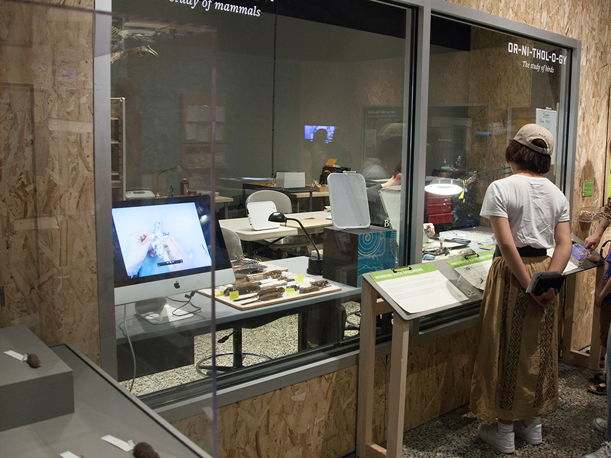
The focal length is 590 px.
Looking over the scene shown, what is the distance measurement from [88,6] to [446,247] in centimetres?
219

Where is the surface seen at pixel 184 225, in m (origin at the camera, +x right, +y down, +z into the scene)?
(-0.31, -0.01, 1.58)

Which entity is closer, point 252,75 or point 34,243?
point 34,243

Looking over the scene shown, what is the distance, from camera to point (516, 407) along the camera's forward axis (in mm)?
2746

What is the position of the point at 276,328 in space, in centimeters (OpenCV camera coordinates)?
(-12, 44, 267)

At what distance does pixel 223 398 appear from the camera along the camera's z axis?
2353mm

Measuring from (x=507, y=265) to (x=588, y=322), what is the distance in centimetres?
222

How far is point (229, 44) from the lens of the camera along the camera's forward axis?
2.53 metres

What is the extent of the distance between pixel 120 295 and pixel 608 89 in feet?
13.1

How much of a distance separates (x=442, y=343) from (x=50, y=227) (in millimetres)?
2212

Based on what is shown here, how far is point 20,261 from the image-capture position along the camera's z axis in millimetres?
1623

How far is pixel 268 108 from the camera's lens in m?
3.21

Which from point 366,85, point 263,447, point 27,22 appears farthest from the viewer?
point 366,85

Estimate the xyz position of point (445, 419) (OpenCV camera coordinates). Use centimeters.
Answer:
(78, 106, 326)

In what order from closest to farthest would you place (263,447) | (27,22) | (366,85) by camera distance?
1. (27,22)
2. (263,447)
3. (366,85)

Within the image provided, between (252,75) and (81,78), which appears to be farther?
(252,75)

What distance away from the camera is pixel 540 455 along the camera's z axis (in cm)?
280

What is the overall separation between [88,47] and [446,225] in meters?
2.28

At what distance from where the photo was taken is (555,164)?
398cm

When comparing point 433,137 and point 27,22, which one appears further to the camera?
point 433,137

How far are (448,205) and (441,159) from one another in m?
0.28

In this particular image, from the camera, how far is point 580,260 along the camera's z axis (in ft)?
11.2

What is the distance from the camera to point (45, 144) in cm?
165
